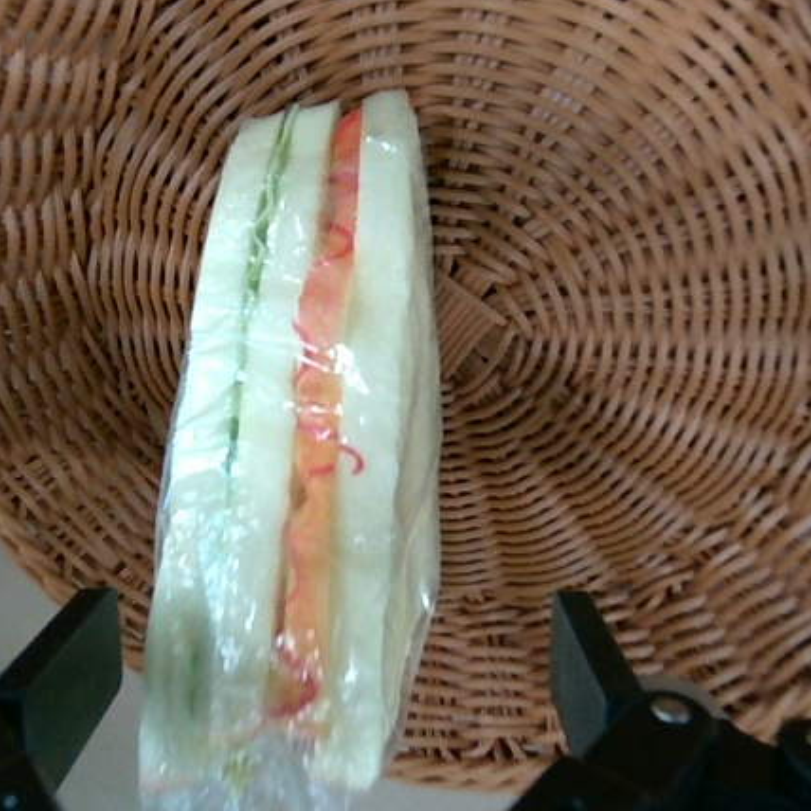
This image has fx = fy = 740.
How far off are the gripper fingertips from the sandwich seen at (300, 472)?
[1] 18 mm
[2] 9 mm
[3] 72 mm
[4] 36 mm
4
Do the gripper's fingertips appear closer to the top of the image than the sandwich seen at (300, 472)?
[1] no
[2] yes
1
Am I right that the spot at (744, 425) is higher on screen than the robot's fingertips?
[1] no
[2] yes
2
